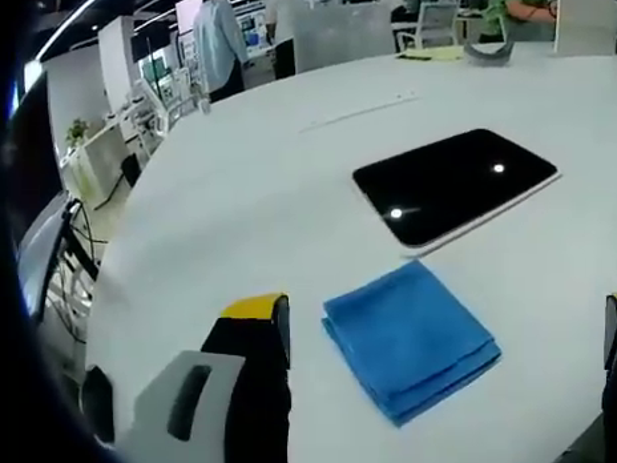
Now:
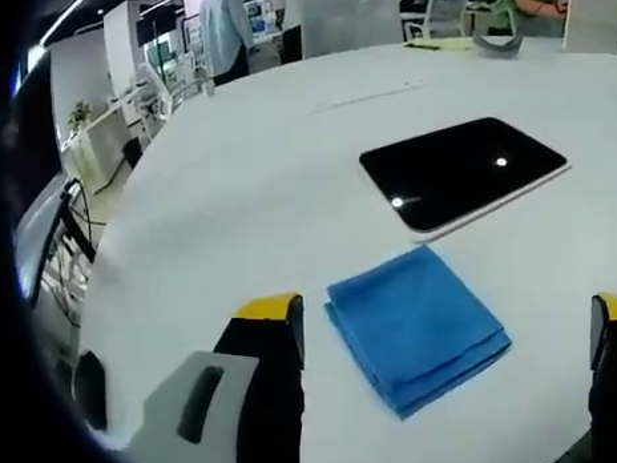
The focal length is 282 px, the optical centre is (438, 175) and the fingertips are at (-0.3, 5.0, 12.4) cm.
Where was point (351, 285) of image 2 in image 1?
[348, 300]
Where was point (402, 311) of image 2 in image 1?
[395, 326]
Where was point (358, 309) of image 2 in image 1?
[354, 323]
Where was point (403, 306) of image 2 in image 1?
[396, 320]
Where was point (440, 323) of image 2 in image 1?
[434, 336]
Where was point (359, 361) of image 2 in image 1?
[357, 373]
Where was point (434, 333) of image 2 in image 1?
[427, 346]
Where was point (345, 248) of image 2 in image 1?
[339, 264]
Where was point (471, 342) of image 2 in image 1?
[462, 353]
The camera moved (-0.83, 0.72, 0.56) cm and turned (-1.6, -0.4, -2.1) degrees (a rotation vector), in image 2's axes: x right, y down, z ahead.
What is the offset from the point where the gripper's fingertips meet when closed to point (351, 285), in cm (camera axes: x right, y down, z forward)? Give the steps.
Same point in image 1: (348, 300)
Lens distortion: too large to triangulate
Estimated depth ≈ 18.4 cm
Right of the camera ≈ -6.2 cm
Down from the camera ≈ 7.9 cm
From the fingertips = (right, down, depth) − fingertips = (-6.2, 7.9, 18.4) − (-0.3, 5.0, 12.4) = (-5.9, 2.9, 6.0) cm
Between the fingers? no
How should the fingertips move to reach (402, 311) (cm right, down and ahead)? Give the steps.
Same point in image 1: (395, 326)
Lens distortion: too large to triangulate
Estimated depth ≈ 17.4 cm
Right of the camera ≈ -2.5 cm
Down from the camera ≈ 9.3 cm
From the fingertips = (right, down, depth) − fingertips = (-2.5, 9.3, 17.4) − (-0.3, 5.0, 12.4) = (-2.2, 4.3, 5.0) cm
Between the fingers? no
